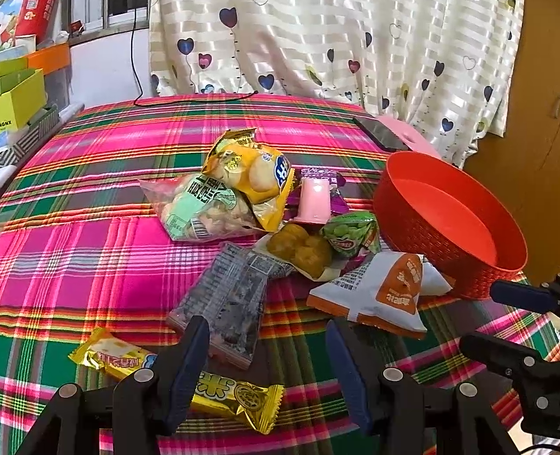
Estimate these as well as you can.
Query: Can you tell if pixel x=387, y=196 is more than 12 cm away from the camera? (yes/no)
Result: yes
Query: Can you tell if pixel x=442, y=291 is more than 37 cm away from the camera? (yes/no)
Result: no
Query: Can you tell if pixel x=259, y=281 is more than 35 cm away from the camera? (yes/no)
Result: no
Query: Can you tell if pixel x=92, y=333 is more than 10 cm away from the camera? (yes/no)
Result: yes
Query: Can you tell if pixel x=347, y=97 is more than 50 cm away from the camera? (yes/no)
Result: yes
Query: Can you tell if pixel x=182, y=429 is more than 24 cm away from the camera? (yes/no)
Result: no
